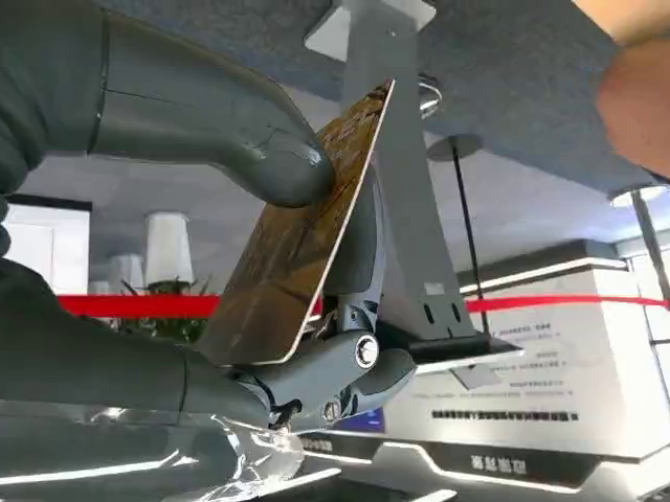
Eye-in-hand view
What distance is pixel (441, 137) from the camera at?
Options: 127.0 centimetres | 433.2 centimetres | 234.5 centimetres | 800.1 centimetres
234.5 centimetres
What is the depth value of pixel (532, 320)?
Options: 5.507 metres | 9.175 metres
5.507 metres
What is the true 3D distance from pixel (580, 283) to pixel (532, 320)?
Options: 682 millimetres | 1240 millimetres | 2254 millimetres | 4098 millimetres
682 millimetres
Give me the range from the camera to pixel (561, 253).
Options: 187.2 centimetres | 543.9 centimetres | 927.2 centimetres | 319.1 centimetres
543.9 centimetres
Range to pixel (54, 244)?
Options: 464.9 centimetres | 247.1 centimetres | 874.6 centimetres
247.1 centimetres
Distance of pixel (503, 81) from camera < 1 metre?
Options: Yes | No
No
